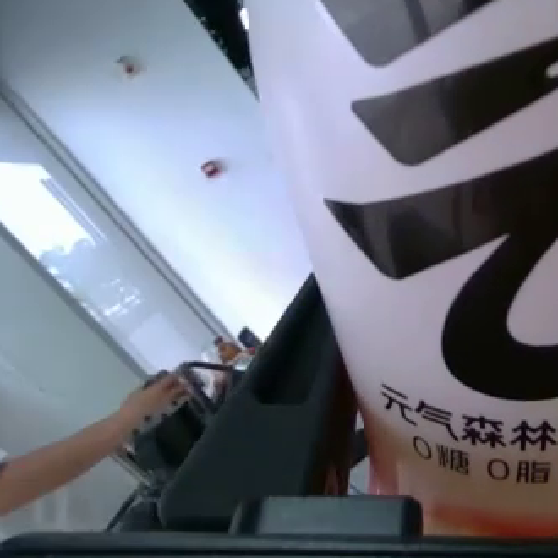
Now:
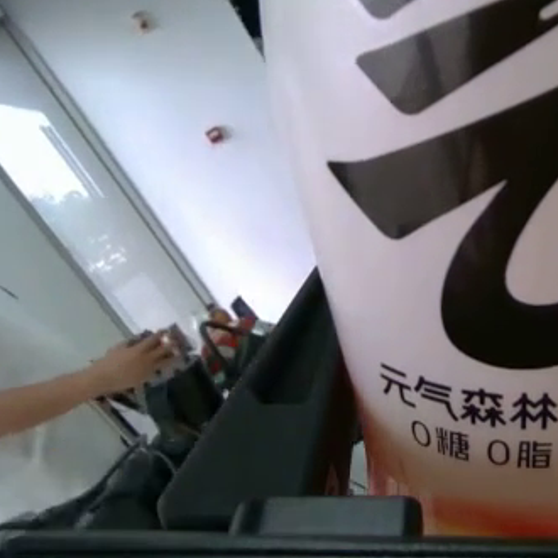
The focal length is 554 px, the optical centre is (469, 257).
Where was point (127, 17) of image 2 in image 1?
[111, 63]
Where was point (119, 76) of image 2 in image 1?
[109, 122]
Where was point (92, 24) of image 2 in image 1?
[78, 74]
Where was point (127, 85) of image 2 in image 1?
[118, 129]
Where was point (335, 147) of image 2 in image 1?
moved
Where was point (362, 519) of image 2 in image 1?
on the gripper
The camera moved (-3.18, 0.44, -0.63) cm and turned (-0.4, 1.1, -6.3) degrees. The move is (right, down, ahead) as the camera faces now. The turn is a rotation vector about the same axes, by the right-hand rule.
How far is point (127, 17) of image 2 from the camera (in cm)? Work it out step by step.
Match in image 1: (111, 63)
Lens distortion: small
With the camera's turn undone = (111, 63) rotated by (0.4, -1.1, 6.3) degrees = (119, 17)
Disparity in x = 119 - 127 = -8 px, too small to triangulate
Depth ≈ 261.6 cm
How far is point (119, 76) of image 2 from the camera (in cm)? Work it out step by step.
Match in image 1: (109, 122)
Lens distortion: small
With the camera's turn undone = (109, 122) rotated by (0.4, -1.1, 6.3) degrees = (111, 76)
Disparity in x = 111 - 119 = -8 px, too small to triangulate
Depth ≈ 273.2 cm
